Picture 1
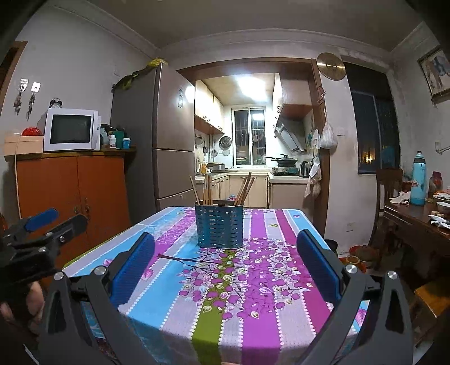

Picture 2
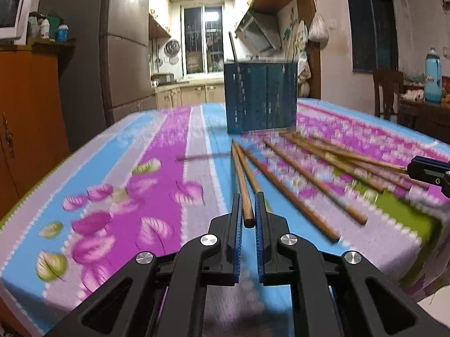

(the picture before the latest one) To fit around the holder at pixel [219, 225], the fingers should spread 14.2 cm.
